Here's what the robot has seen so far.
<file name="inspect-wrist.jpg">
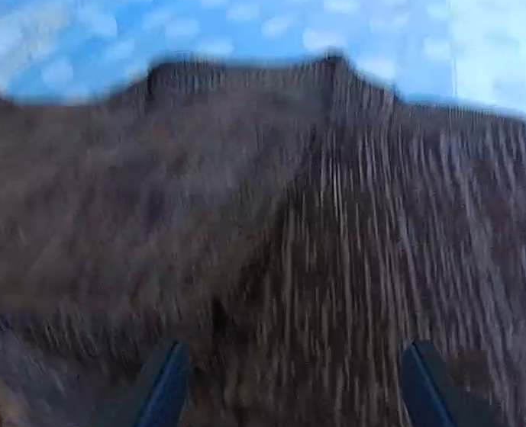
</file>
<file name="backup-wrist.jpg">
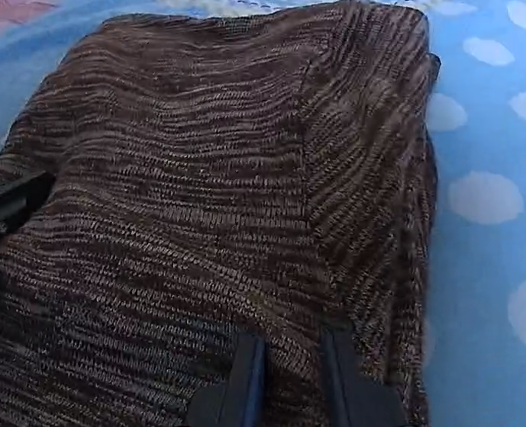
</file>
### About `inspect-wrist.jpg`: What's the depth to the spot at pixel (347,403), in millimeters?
132

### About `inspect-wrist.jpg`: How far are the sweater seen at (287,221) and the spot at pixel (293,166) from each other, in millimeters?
33

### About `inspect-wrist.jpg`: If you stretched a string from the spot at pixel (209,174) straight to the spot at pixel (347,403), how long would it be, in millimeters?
118

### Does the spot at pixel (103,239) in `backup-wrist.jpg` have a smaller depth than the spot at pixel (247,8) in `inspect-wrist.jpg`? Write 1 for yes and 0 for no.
1

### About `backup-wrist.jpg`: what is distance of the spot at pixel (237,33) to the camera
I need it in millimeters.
215

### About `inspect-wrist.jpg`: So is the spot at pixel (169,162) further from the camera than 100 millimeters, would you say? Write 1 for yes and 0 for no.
1

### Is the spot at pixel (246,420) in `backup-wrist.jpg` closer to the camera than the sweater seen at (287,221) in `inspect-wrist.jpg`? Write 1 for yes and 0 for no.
1

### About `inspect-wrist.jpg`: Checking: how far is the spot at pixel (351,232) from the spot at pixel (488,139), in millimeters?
87

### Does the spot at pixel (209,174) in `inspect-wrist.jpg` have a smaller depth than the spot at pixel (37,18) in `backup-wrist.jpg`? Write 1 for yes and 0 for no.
1

